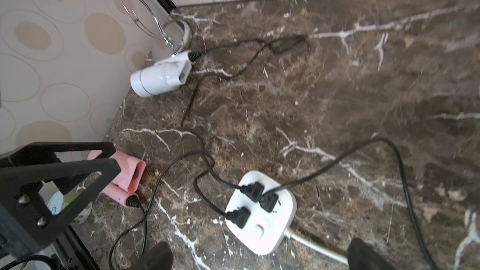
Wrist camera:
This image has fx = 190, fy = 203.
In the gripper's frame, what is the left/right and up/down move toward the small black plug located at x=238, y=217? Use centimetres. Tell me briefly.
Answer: Shift 3.0 cm to the left and 11.7 cm down.
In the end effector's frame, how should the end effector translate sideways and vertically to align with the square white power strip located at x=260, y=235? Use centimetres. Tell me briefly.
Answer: Go 0.1 cm to the right and 14.1 cm down.
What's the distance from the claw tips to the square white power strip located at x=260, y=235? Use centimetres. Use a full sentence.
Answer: The straight-line distance between the gripper tips and the square white power strip located at x=260, y=235 is 18.8 cm.
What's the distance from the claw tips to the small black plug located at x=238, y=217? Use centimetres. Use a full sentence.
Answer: The straight-line distance between the gripper tips and the small black plug located at x=238, y=217 is 18.0 cm.
